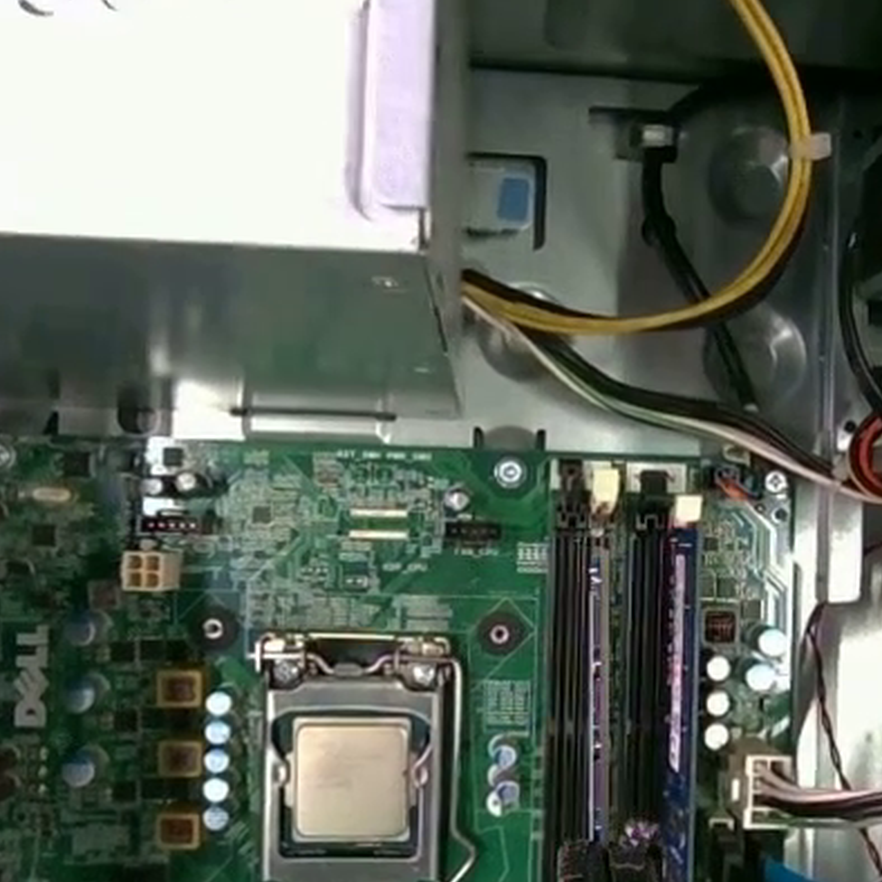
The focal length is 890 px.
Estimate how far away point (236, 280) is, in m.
0.110
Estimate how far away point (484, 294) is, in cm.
22.2
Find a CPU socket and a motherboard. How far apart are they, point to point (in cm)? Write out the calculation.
CPU socket: pixel (359, 704), depth ~ 22.9 cm
Motherboard: pixel (274, 710), depth ~ 22.7 cm
Offset in the image plane ~ 2.2 cm
Depth offset = 22.9 - 22.7 = 0.2 cm
Total distance = sqrt(offset in the image plane**2 + depth offset**2) = sqrt(2.2**2 + 0.2**2) = 2.2 cm
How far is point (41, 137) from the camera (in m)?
0.093
